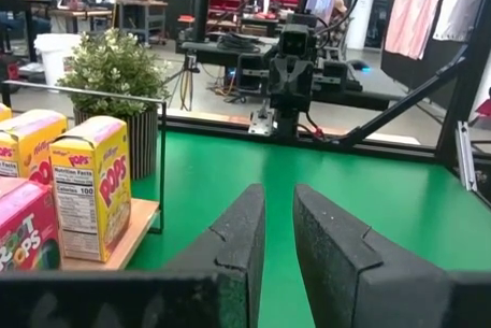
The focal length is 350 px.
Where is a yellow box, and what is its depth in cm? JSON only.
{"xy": [88, 152], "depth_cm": 29.5}
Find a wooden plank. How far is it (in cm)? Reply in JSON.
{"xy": [143, 208], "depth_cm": 42.8}
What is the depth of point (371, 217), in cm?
54.0
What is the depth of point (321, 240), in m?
0.077
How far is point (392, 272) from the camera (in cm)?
5.7
